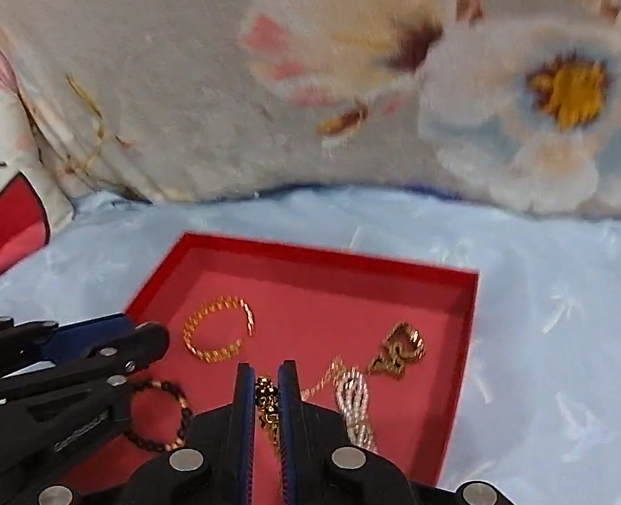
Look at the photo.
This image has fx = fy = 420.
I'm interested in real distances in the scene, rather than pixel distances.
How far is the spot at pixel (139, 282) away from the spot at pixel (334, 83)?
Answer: 25.7 cm
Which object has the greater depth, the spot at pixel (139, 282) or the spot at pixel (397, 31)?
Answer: the spot at pixel (139, 282)
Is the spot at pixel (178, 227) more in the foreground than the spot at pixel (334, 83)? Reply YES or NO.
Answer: NO
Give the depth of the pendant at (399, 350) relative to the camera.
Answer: 27.5 cm
